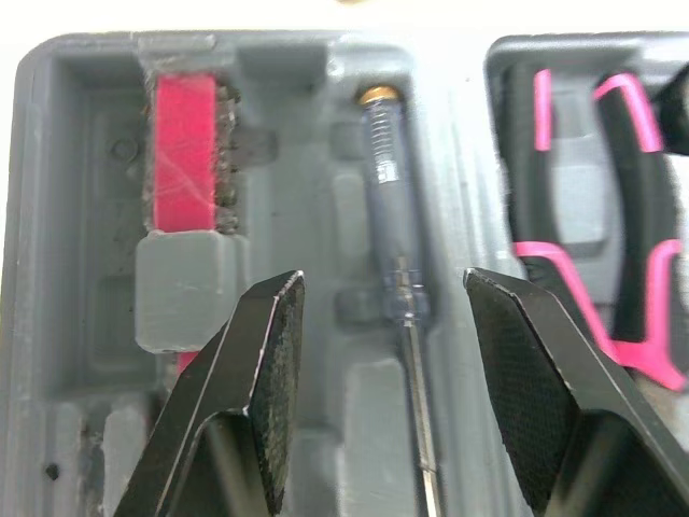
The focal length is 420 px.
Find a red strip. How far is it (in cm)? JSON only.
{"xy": [184, 140], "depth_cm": 12.4}
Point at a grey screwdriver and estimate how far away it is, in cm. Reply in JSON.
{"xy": [389, 217], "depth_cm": 12.6}
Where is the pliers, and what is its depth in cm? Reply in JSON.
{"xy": [638, 226], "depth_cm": 12.5}
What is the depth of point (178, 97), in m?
0.13
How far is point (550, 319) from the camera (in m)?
0.07
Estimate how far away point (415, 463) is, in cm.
11.4
